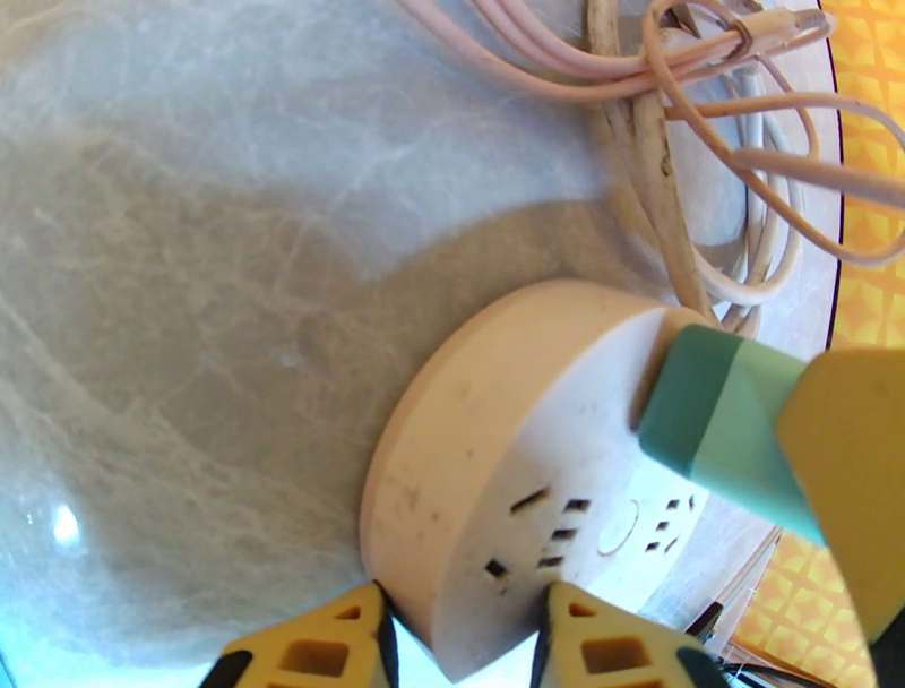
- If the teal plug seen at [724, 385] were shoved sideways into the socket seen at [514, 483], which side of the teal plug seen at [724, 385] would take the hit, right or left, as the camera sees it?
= left
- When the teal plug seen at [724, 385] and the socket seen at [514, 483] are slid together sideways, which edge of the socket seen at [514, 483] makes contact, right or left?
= right
